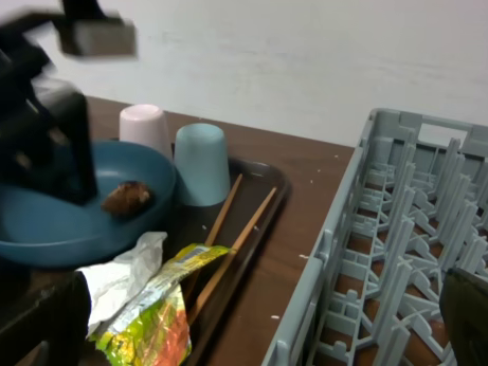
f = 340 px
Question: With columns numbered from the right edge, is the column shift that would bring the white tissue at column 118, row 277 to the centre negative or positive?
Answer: negative

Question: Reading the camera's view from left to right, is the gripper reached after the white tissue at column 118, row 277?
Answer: yes

